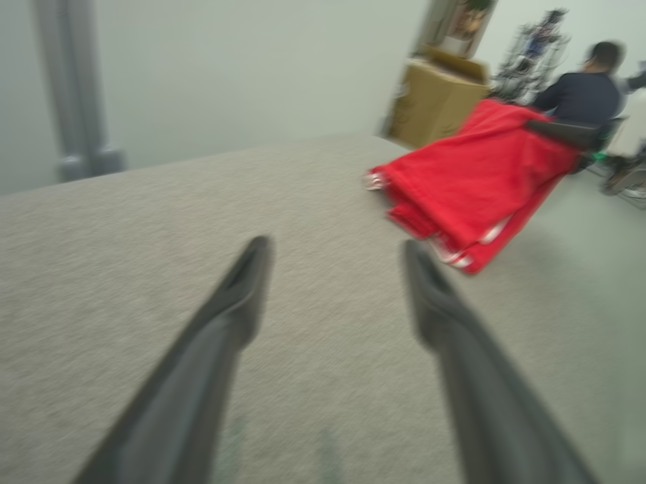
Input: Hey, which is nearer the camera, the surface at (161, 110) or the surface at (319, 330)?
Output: The surface at (319, 330) is closer.
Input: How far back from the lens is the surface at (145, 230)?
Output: 23 centimetres or so.
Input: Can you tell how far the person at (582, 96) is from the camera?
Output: About 157 centimetres from the camera.
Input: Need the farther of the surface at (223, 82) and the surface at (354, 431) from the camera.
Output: The farther one is the surface at (223, 82).
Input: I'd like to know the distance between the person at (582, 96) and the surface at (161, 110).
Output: Straight line: 194 centimetres.
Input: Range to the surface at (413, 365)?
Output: Approximately 20 centimetres.
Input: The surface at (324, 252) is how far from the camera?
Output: Its depth is about 26 centimetres.
